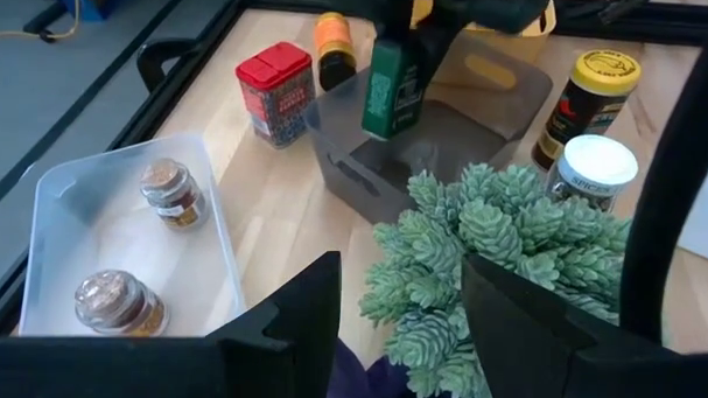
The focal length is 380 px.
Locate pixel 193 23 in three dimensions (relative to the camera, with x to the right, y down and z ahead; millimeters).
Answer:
(-983, -1068, 2318)

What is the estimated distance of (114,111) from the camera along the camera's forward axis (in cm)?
182.8

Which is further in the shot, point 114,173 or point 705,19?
point 705,19

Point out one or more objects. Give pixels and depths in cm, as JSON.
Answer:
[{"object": "yellow-capped jar", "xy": [588, 103], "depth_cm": 30.9}, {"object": "red tin", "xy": [277, 91], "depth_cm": 35.9}, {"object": "grey bin", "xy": [449, 139], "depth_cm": 40.8}]

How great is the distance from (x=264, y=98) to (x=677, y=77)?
0.506 meters

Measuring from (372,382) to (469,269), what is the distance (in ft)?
0.597

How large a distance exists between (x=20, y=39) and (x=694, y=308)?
123.40 inches

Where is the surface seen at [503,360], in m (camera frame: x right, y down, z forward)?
(0.031, 0.034, 0.078)

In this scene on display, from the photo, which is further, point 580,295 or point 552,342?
point 580,295

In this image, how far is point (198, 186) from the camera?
13.63 inches

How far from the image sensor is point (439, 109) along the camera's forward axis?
0.437 metres

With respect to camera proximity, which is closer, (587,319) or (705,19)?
(587,319)

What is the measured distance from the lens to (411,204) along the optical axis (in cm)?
26.2

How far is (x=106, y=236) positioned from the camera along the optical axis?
0.344 meters

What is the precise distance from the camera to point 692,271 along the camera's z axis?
31.0 cm

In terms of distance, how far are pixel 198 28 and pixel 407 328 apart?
8.299ft

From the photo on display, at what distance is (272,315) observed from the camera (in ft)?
0.220

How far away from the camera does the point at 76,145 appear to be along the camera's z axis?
169.0cm
